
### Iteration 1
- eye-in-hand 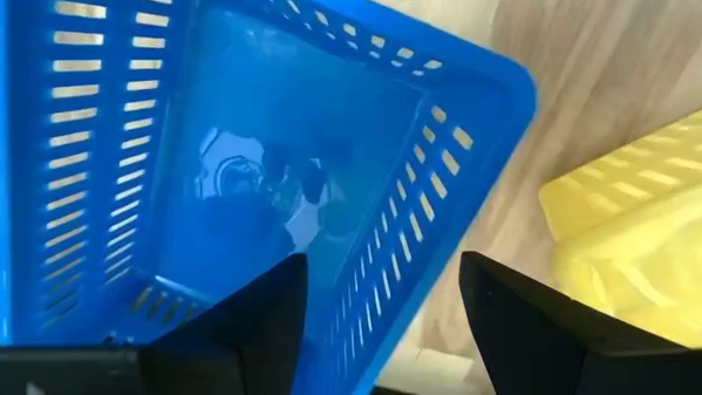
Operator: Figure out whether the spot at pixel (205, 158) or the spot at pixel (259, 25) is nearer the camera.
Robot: spot at pixel (259, 25)
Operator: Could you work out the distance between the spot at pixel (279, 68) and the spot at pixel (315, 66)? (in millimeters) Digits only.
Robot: 13
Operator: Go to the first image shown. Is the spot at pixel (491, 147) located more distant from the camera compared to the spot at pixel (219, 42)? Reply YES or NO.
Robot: NO

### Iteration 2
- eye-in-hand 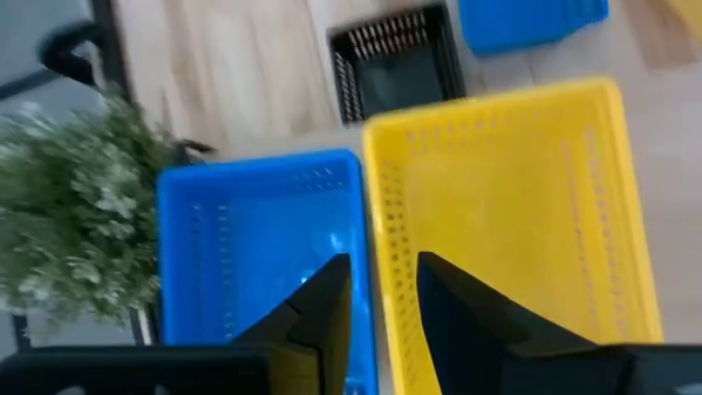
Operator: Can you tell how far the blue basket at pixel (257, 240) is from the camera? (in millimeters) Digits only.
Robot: 260

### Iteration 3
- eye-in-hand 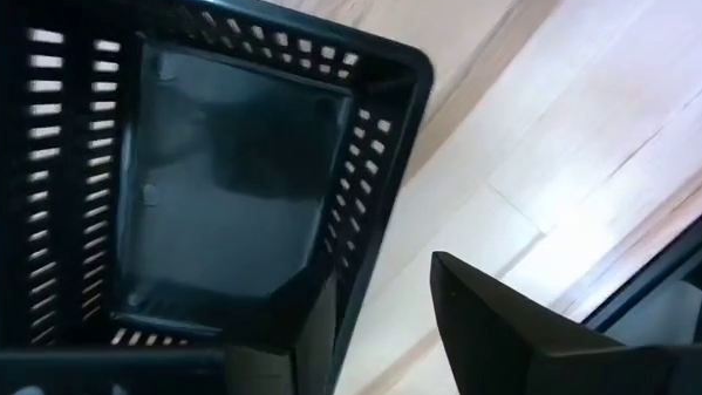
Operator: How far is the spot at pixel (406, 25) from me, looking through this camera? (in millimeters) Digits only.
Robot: 150
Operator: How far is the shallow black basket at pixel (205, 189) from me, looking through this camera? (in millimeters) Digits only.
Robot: 164

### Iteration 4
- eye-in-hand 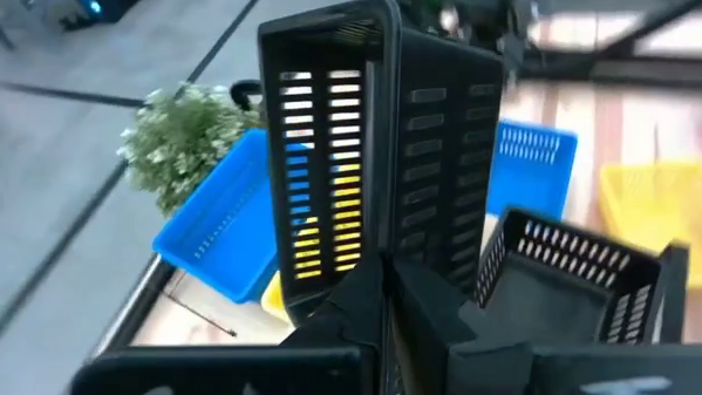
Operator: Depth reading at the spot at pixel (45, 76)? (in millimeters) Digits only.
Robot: 2660

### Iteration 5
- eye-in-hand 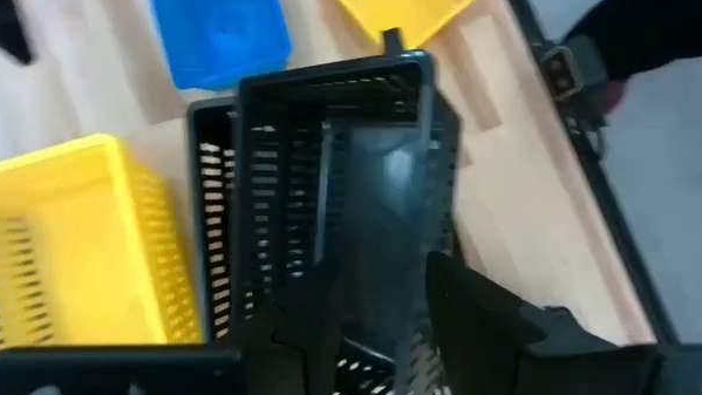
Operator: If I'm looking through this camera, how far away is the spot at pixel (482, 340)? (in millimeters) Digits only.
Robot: 70

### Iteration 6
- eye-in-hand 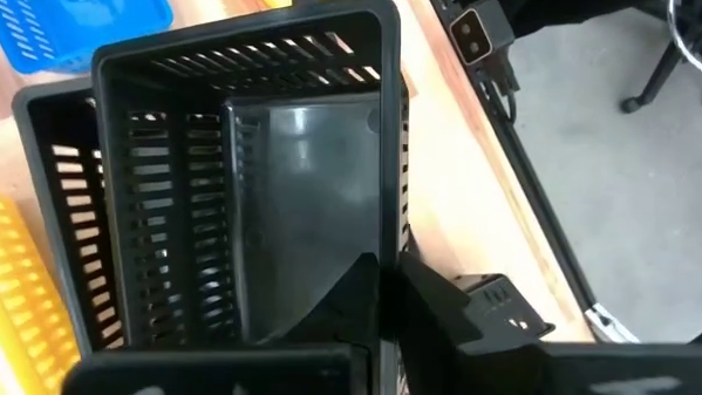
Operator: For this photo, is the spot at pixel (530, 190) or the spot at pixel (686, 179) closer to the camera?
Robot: spot at pixel (530, 190)
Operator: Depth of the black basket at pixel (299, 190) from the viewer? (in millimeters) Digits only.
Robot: 163
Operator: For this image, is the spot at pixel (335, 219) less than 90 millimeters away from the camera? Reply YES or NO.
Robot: NO
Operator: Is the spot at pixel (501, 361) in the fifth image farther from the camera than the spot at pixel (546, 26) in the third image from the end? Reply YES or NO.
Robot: NO
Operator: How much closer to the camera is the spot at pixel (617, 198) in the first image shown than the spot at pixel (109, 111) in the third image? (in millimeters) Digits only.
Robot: 36
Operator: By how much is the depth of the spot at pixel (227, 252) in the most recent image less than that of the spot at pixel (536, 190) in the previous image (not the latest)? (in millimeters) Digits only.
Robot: 211
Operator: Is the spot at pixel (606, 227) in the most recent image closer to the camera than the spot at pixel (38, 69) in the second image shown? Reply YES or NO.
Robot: YES
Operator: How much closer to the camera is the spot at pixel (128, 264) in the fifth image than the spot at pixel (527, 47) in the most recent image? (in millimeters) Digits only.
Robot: 1016
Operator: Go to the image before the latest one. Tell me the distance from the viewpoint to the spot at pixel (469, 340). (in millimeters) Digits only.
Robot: 76
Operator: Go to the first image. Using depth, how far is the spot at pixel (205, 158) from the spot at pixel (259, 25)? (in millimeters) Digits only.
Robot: 54
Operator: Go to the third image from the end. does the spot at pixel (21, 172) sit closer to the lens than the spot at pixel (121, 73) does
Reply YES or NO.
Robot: YES
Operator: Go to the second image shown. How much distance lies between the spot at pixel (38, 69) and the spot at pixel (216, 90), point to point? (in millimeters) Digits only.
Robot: 1679
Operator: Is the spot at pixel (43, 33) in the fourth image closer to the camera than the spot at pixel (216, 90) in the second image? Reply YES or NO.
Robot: NO
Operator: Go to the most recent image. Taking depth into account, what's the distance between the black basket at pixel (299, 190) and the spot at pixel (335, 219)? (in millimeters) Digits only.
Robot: 20
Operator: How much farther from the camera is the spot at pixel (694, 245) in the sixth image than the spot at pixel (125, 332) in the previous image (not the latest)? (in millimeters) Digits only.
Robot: 1153
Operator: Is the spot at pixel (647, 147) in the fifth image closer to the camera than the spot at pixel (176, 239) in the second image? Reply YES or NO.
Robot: NO
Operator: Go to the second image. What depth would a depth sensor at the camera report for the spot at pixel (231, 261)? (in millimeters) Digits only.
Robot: 262
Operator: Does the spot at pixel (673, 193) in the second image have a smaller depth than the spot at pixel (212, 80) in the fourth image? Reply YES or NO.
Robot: YES
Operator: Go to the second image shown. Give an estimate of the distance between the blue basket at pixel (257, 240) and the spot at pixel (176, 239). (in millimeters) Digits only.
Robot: 55
